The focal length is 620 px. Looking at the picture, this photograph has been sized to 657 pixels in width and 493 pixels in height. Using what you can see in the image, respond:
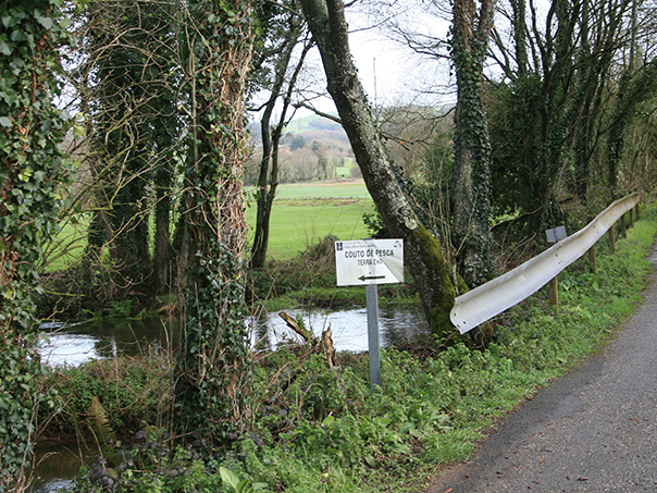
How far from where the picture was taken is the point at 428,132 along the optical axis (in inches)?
796

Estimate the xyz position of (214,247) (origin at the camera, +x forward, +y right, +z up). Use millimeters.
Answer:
(5074, -929, -9)

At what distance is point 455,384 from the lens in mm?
6094

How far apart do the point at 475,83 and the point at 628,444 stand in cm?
752

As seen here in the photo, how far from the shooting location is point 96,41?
10168mm

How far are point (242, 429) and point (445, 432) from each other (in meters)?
1.70

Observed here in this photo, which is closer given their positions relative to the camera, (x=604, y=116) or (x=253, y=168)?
(x=253, y=168)

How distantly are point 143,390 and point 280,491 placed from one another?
14.9 feet

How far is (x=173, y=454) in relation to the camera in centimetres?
503

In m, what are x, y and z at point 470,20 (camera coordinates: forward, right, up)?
(10.61, 2.45, 3.91)

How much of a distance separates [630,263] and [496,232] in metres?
5.61

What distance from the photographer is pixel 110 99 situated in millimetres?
11920

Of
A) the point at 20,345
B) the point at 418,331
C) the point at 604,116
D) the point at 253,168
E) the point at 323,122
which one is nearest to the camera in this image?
the point at 20,345

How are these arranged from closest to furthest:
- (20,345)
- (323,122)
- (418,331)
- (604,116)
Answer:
(20,345)
(418,331)
(604,116)
(323,122)

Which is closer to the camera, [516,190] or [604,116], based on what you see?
[516,190]

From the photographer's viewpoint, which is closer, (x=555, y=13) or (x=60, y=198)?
(x=60, y=198)

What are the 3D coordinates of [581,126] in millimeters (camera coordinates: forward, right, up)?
(18454, 7632, 3610)

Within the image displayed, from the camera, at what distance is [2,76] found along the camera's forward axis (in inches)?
156

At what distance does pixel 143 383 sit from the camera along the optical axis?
858 cm

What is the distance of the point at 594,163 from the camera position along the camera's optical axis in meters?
22.3

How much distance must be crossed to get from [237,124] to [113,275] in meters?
12.9

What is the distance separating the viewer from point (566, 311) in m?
8.54

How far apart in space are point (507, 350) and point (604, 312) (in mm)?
2548
